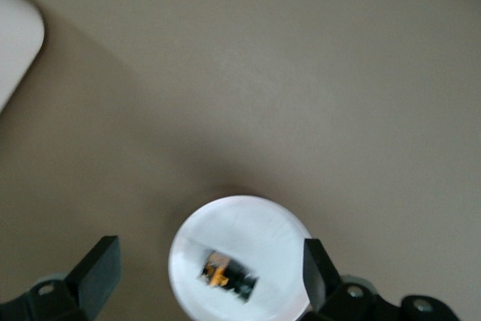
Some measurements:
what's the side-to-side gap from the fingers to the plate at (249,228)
32 mm to the right
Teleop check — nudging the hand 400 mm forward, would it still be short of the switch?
No
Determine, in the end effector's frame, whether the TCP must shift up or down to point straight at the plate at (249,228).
Down
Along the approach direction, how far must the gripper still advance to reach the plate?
233 mm
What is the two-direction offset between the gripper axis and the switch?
4 mm to the right; 136 mm down
